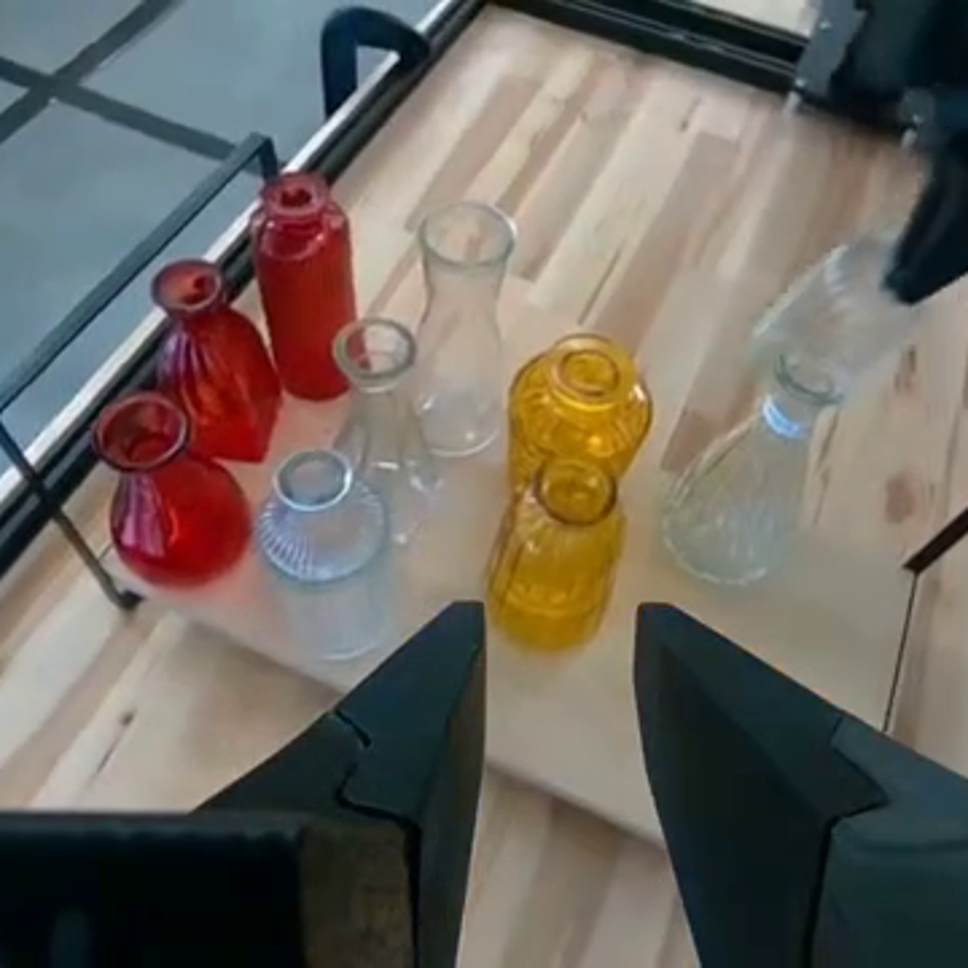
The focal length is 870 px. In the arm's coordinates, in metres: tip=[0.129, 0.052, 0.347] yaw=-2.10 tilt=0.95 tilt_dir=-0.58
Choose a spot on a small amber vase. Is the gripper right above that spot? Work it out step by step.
Small amber vase: pixel (560, 528)
Going straight down, the gripper lands at: (471, 963)
Error right in the picture ≈ 0.031 m
Error up in the picture ≈ 0.150 m
Picture right, in the arm's axes = (cos(yaw), sin(yaw)) = (cos(-2.10), sin(-2.10)) = (-0.505, -0.863)
Picture up, in the arm's axes = (-sin(yaw), cos(yaw)) = (0.863, -0.505)
Move = error right × picture right + error up × picture up = 0.031 × (-0.505, -0.863) + 0.150 × (0.863, -0.505) = (0.114, -0.103) m
New position = tip + move = (0.129, 0.052) + (0.114, -0.103) = (0.243, -0.051) m
Length of the move = √(0.114² + (-0.103)²) = 0.154 m
Lined up (within 0.02 m)? 0.154 ≥ 0.02, so no
